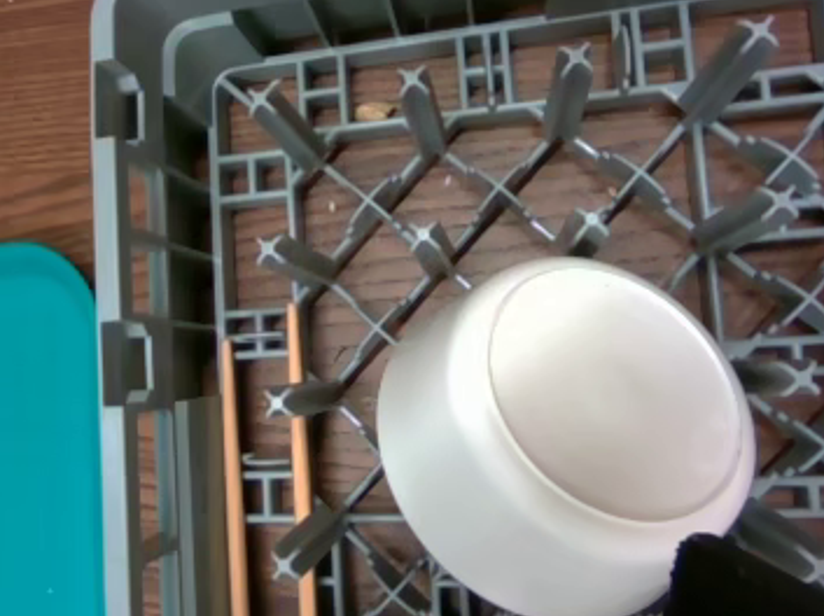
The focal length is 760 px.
* **end-effector offset to the dish rack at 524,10:** 89 millimetres right / 49 millimetres up / 266 millimetres forward
* **finger-to-white bowl at 563,418 gap:** 140 millimetres
